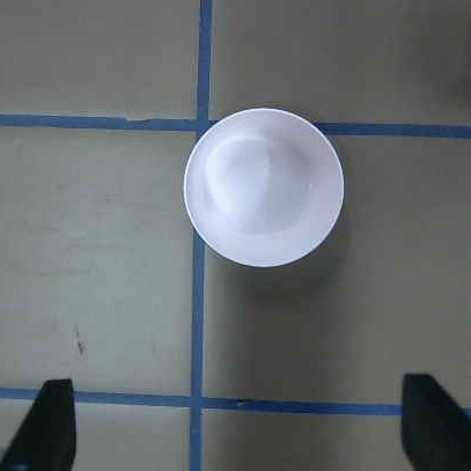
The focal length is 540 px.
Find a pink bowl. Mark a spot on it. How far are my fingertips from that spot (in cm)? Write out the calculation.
Where the fingertips would meet: pixel (234, 387), depth ≈ 16.0 cm
Pink bowl: pixel (263, 185), depth ≈ 44.6 cm
Forward = object depth - fingertip depth = 44.6 - 16.0 = 28.6 cm
Right of the fingertips ≈ 4.5 cm
Down from the fingertips ≈ -6.4 cm
Straight-line distance = √(forward² + right² + down²) = √(28.6² + 4.5² + (-6.4)²) = 29.7 cm
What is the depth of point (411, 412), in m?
0.139
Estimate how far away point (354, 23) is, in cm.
43.2
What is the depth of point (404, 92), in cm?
43.5
